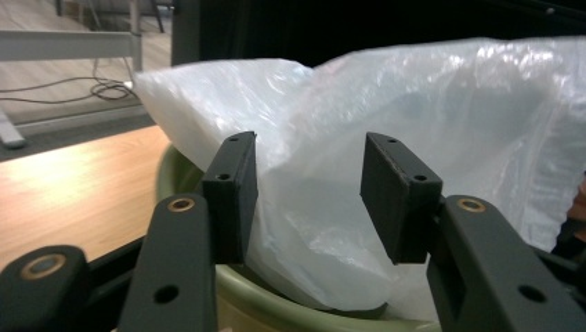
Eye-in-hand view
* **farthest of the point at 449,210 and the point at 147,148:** The point at 147,148
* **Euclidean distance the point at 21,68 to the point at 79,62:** 0.34 m
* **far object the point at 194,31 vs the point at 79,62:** The point at 79,62
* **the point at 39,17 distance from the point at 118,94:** 1.71 m
